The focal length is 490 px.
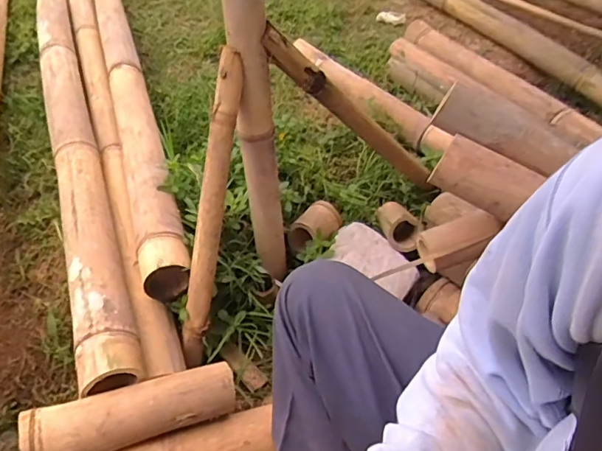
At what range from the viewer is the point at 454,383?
423mm

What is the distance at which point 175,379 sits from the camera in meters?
0.685

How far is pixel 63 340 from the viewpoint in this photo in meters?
0.849

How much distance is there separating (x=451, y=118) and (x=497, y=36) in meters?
0.983

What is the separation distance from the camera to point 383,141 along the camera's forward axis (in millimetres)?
906

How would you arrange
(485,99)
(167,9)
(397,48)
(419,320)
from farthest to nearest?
(167,9) > (397,48) > (485,99) > (419,320)

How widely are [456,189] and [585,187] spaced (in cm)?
53.1

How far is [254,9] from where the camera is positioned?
64.1cm

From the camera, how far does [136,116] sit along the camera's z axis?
3.440ft

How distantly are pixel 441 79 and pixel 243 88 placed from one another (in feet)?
2.674

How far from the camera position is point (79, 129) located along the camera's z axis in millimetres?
1042

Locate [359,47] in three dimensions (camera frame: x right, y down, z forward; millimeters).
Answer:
(189, -574, 1585)

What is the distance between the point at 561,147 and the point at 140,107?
83.3 cm

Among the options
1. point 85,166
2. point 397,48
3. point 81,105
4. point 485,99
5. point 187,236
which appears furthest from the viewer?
point 397,48

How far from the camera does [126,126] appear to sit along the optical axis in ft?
3.399

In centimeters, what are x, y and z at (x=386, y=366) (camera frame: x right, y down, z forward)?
(8.8, 14.5, 50.7)

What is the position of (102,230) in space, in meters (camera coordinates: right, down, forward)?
(-0.342, 0.008, 0.850)

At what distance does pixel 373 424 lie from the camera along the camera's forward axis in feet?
1.646

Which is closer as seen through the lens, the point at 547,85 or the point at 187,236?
the point at 187,236

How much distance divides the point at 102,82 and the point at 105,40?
0.190 meters

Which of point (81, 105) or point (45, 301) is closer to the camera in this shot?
point (45, 301)

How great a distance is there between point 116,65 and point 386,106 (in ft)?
2.207

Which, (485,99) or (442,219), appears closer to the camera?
(442,219)
